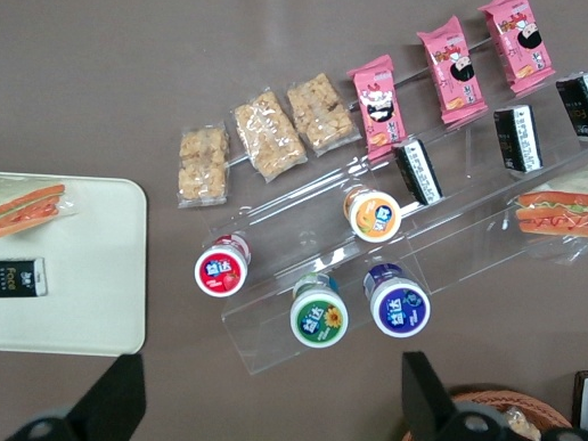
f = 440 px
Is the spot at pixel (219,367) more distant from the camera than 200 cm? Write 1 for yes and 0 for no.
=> 0
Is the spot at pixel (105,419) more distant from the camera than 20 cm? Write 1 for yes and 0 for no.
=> 0
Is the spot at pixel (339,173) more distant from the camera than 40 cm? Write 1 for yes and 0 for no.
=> 1
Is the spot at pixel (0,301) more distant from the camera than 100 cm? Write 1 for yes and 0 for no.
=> 0
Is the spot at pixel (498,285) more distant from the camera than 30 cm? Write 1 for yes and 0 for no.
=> 1
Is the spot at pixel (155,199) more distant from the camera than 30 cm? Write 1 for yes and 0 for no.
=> 1
